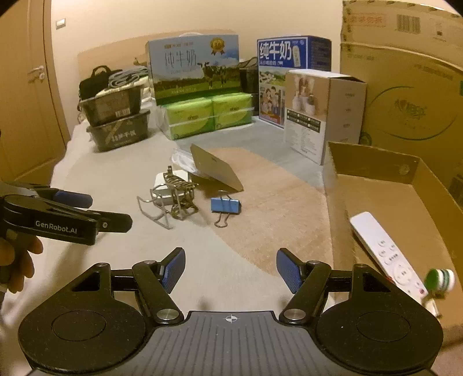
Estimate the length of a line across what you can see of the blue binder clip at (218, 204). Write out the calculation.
Actual span: about 3.5 cm
Edges: (211, 198), (229, 215)
Apparent span = sqrt((229 - 211)^2 + (215 - 198)^2) = 25 px
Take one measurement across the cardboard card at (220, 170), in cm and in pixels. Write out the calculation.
Actual span: about 9.2 cm
Edges: (192, 155), (240, 182)
Apparent span = sqrt((240 - 192)^2 + (182 - 155)^2) = 55 px
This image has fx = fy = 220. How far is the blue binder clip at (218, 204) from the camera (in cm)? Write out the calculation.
Distance from the camera = focal length * actual span / apparent span = 220 * 3.5 / 25 = 30.8 cm
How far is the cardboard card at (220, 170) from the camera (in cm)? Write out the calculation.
Distance from the camera = focal length * actual span / apparent span = 220 * 9.2 / 55 = 36.8 cm
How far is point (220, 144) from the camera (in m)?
0.520
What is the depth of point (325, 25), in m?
0.844
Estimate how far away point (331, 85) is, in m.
0.318
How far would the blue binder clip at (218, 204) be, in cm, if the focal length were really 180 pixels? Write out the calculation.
Distance from the camera = focal length * actual span / apparent span = 180 * 3.5 / 25 = 25.2 cm
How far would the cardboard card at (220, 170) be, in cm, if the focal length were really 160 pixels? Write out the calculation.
Distance from the camera = focal length * actual span / apparent span = 160 * 9.2 / 55 = 26.8 cm
